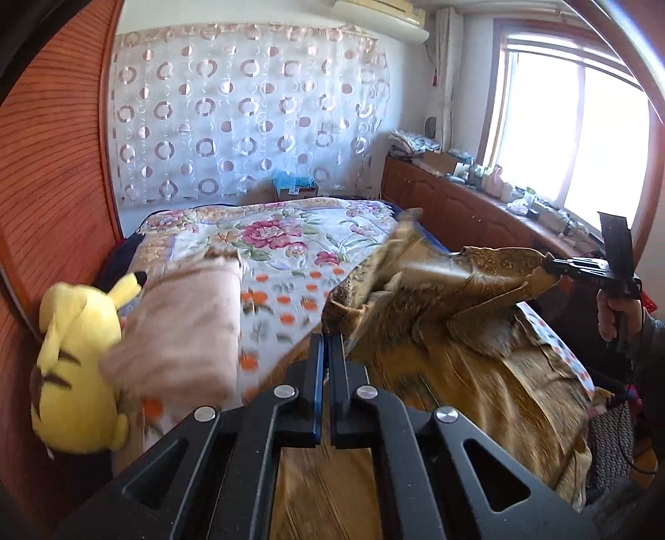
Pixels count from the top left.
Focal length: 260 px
Operator: I need to know: is the point at column 157, row 146 over 3 m from the camera? (yes/no)
Robot: no
Operator: How far from the camera would you say the point at column 282, row 69 is? Use metres.
Robot: Close to 1.38 m.
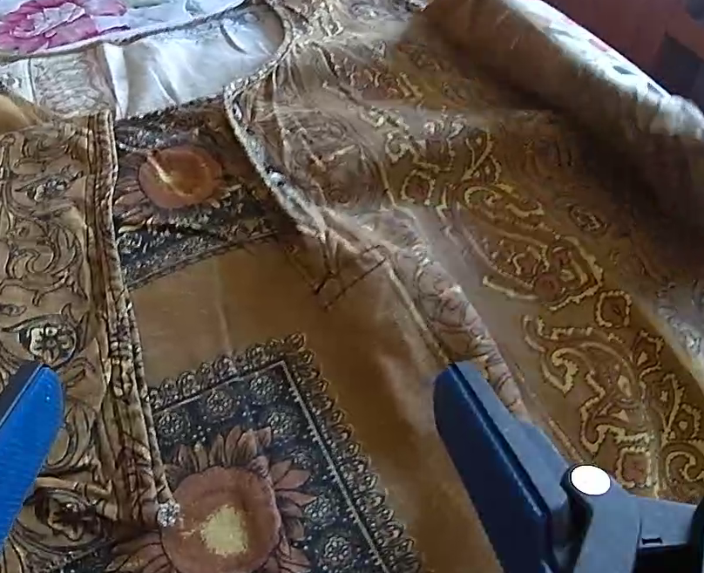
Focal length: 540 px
Operator: I need to know: is the point at column 257, row 277 over 0.34 m from the camera? (yes/no)
Robot: no
Operator: How far from the camera would you say the point at column 325, row 371 is? Use metres.
Robot: Close to 0.17 m.
